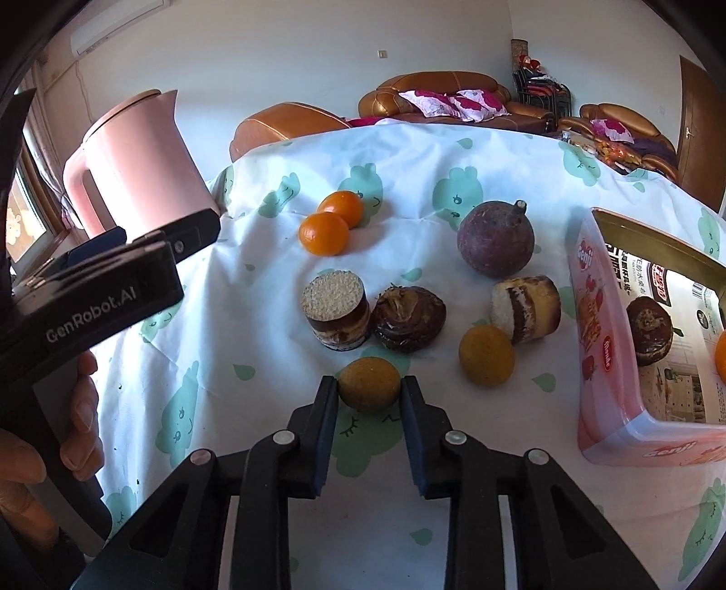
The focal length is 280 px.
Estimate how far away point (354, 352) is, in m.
0.149
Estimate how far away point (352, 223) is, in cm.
22.2
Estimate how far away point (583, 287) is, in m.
0.129
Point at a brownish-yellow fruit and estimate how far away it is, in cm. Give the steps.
Pixel: (369, 384)
Edges: (338, 385), (399, 385)
Size in pixels = 399 − 338 = 61 px
Physical size ≈ 2.6 cm
Depth = focal length × physical size ÷ size in pixels = 280 × 2.6 ÷ 61 = 11.9 cm
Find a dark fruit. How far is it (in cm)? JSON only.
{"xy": [495, 238], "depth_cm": 14.0}
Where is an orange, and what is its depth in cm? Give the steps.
Pixel: (323, 232)
Edges: (297, 233), (348, 233)
Size in pixels = 348 − 297 = 51 px
Physical size ≈ 3.8 cm
Depth = focal length × physical size ÷ size in pixels = 280 × 3.8 ÷ 51 = 20.9 cm
